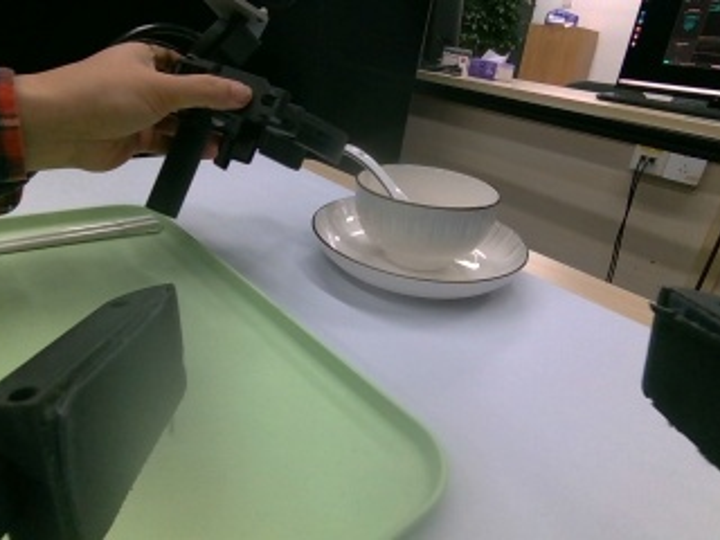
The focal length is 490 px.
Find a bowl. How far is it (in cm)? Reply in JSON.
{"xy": [426, 230], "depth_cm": 35.0}
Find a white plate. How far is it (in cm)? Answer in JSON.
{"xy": [466, 284], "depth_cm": 34.5}
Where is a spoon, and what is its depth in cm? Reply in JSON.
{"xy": [349, 151], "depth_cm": 39.9}
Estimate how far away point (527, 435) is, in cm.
25.1
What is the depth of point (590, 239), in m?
1.48
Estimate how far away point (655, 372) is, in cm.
8.7
